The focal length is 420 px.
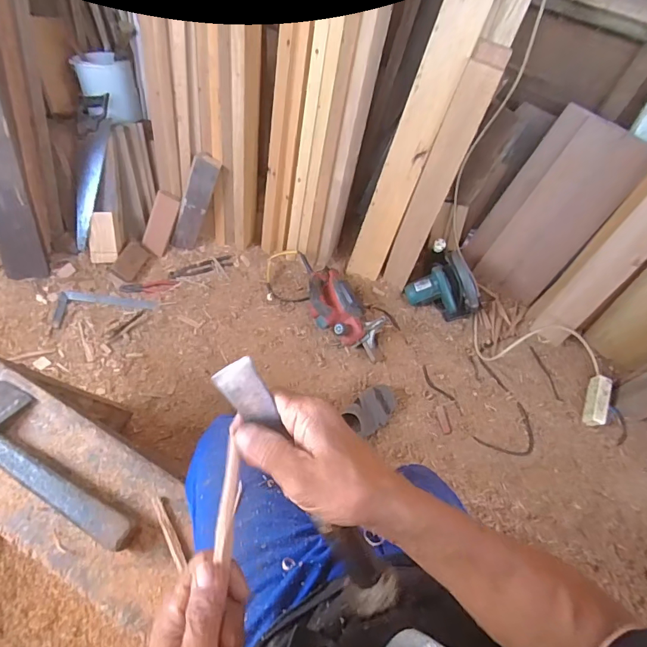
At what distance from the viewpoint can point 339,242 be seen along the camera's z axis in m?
1.484

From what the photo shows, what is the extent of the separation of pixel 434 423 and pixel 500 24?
3.387 feet

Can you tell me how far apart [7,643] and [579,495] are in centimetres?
142.9

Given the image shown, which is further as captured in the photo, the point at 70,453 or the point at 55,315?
the point at 55,315

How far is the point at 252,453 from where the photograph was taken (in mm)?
310

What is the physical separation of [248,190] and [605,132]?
39.50 inches

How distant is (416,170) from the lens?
117.2cm

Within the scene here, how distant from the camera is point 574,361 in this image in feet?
4.276

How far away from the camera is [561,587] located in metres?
0.307

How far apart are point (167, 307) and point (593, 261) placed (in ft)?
4.198

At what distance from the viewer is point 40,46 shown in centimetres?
134.3

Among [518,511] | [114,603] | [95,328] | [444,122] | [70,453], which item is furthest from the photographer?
[95,328]

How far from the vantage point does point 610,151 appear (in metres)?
1.081

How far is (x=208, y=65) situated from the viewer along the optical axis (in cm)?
107.6

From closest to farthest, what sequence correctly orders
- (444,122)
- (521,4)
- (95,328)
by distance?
(521,4) → (444,122) → (95,328)

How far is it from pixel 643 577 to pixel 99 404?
4.980 feet

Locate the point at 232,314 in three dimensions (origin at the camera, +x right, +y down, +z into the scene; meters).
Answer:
(-0.306, -0.031, 1.400)

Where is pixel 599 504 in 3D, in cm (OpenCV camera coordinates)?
(78.6, 51.8, 119.4)

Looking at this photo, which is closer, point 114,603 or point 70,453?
point 114,603

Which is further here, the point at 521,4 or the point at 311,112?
the point at 311,112

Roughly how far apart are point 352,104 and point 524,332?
861 millimetres

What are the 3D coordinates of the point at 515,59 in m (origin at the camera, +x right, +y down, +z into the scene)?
(0.522, -0.720, 1.140)

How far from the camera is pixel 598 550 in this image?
116.9cm
